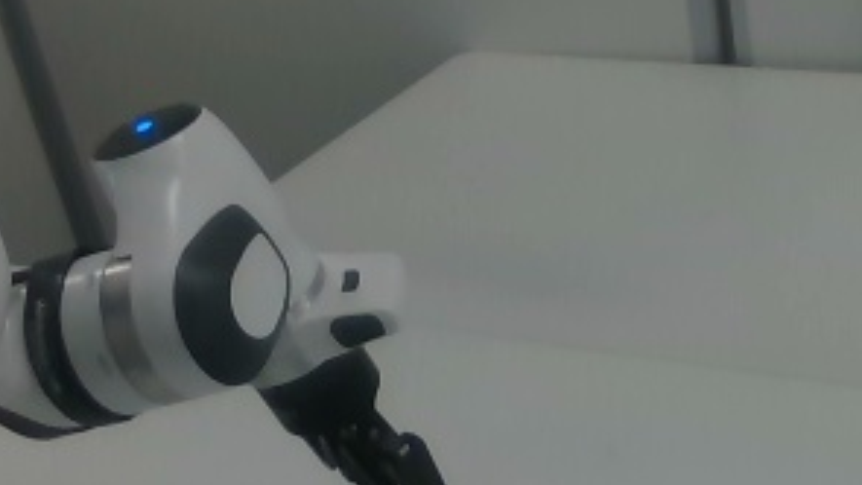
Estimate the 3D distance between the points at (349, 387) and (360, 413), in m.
0.021
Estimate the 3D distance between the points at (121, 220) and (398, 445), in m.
0.244
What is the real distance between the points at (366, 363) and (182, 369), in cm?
19.3
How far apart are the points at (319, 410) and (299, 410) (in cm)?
1.3
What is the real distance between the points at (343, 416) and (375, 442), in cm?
3.2
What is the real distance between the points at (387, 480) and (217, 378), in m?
0.220
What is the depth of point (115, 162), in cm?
103.1
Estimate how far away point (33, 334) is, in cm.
101.4
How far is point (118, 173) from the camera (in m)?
1.029
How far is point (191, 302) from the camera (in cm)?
99.3
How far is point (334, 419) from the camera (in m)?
1.170
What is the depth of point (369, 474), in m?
1.211
